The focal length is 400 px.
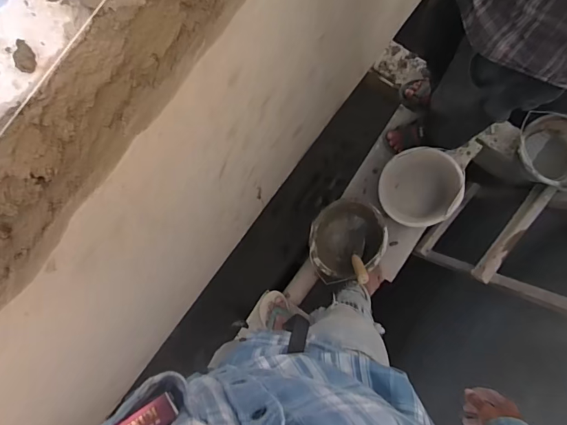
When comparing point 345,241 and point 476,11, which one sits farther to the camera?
point 345,241

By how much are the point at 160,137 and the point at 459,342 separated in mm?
1505

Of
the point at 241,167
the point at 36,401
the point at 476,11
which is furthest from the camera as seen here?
the point at 241,167

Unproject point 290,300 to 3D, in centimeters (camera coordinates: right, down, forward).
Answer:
(2.4, 32.2, 146.3)

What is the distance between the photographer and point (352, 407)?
26.4 centimetres

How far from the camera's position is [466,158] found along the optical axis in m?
1.399

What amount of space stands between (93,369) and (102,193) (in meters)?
0.610

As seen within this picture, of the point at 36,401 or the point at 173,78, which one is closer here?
the point at 173,78

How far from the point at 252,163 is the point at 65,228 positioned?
2.043 feet

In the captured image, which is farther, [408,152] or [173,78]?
[408,152]

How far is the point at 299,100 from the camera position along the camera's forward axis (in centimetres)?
105.5

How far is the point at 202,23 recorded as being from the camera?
513mm

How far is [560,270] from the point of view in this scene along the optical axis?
147.1 centimetres

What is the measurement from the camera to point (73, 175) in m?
0.492

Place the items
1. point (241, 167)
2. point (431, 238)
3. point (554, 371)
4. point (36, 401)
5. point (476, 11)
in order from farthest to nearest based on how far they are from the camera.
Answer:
point (431, 238), point (554, 371), point (241, 167), point (36, 401), point (476, 11)

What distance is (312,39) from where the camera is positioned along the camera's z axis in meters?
0.859

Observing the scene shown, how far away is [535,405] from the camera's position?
1175 millimetres

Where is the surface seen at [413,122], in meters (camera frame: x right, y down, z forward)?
(0.448, -0.312, 1.373)

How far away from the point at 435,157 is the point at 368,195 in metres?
0.295

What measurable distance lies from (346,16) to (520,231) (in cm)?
99.7

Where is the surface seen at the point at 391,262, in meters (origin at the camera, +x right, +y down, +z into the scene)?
(0.375, 0.174, 1.387)

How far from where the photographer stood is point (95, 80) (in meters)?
0.420

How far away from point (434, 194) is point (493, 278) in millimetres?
407
